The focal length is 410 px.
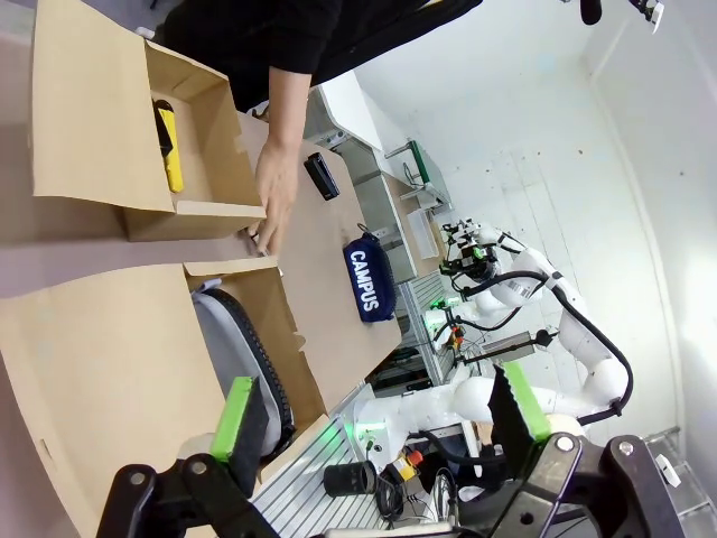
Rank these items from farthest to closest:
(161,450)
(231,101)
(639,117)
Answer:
1. (639,117)
2. (231,101)
3. (161,450)

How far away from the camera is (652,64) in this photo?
1.99m

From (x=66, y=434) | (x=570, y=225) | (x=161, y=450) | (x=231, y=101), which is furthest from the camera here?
(x=570, y=225)

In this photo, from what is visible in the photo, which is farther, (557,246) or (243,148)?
(557,246)

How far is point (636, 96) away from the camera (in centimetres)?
232.3

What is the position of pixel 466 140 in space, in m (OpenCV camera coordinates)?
(0.925, -1.151, 3.276)

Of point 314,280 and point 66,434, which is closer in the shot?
point 66,434

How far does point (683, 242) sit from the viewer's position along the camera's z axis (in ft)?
7.52

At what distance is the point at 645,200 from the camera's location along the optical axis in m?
2.67

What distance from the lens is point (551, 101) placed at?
297.1 cm

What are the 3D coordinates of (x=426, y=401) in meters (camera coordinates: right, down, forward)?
(0.175, 0.329, 1.009)

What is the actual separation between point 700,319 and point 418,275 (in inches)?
89.76

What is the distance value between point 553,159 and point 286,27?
303.8cm

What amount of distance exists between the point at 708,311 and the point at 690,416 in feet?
3.53

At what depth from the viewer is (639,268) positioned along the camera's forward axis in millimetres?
2758

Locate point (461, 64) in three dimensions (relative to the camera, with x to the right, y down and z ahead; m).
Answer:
(0.785, -1.614, 2.766)

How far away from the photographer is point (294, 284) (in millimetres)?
747

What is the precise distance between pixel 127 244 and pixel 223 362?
0.585ft

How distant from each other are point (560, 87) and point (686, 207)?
4.850ft

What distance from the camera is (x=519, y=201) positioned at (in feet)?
10.30

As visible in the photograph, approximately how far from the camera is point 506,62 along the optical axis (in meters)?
2.80

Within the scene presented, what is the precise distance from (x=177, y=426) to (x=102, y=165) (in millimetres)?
238

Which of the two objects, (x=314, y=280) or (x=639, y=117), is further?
(x=639, y=117)
